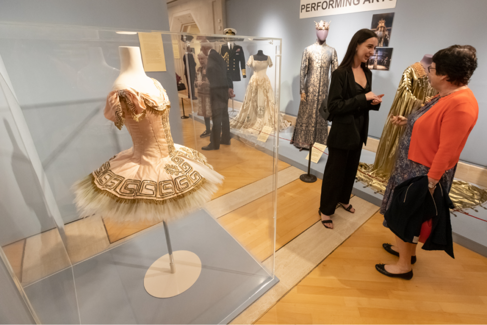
length (the black ballet flat shoe at <392, 275>)	0.29 meters
the photo of stage scene at <383, 27> overall length	0.39 meters
nearest to cam (the black wide-leg trousers at <338, 178>|the white mannequin bust at <133, 72>)	the white mannequin bust
the woman with orange cardigan at <433, 139> observed depth	1.81 meters
physical length of the woman with orange cardigan at <433, 139>	1.45 meters
camera depth of the black ballet flat shoe at <392, 275>	2.27 meters
